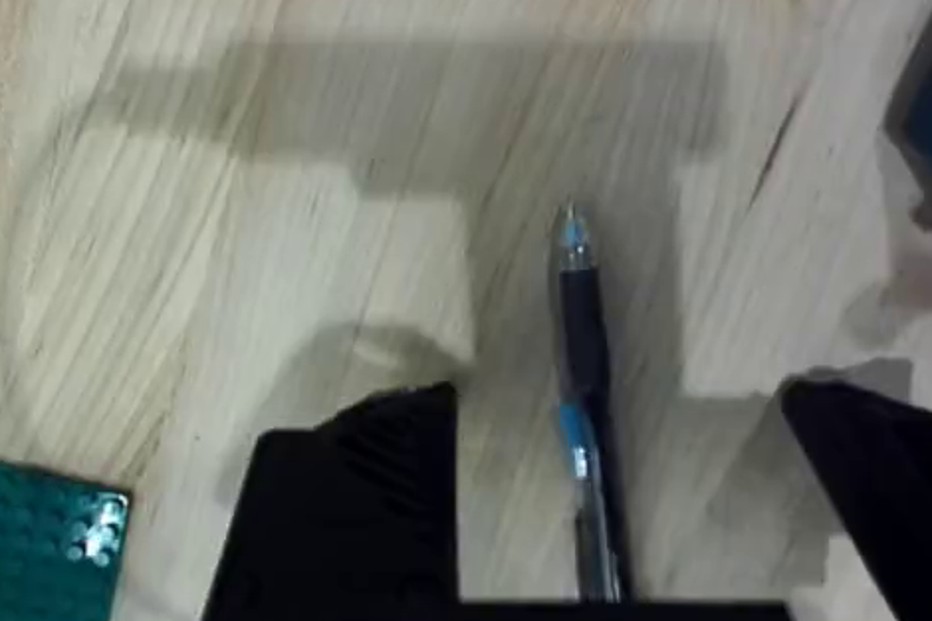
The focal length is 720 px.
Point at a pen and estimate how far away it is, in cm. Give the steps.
Pixel: (585, 417)
Edges: (561, 405), (610, 400)
Span in pixels = sqrt((610 - 561)^2 + (405 - 400)^2) = 49 px
Real span: about 1.4 cm
Distance = focal length * real span / span in pixels = 720 * 1.4 / 49 = 20.6 cm
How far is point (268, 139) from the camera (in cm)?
19.6
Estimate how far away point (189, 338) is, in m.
0.206
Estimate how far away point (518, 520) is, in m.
0.216
